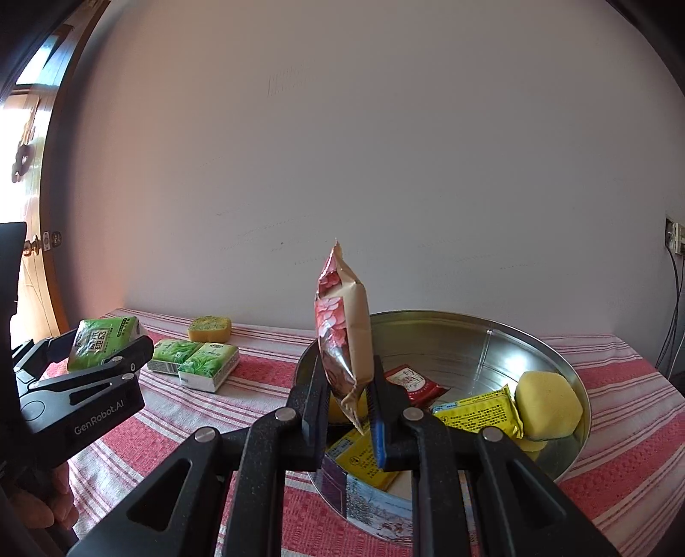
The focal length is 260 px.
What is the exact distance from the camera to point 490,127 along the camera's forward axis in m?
0.28

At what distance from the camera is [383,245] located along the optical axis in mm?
368

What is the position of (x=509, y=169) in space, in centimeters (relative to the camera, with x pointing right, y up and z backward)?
(24.6, 18.7, -30.2)

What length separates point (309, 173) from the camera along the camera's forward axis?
35.0 cm

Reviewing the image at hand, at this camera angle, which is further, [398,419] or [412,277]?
[412,277]

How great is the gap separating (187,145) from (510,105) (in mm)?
549

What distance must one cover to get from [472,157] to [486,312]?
239 millimetres

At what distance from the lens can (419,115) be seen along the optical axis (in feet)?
0.98

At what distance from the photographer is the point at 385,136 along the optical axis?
31.8 cm

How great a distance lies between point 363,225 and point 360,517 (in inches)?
13.36

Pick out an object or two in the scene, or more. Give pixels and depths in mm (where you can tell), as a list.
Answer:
- red sachet (411, 381)
- sponge block (210, 329): 357 mm
- tin (573, 379)
- green tissue pack (103, 341)
- pale yellow sponge (548, 405): 147 mm
- flowered packet (343, 334): 90 mm

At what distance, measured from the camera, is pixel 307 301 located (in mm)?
412

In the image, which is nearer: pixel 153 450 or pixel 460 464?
pixel 460 464

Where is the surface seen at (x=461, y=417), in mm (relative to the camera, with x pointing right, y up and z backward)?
(94, -98, -180)

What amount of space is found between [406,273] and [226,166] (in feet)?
1.10

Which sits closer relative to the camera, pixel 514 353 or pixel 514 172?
pixel 514 353

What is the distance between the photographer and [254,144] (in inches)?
13.61

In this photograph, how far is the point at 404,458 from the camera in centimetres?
6.4
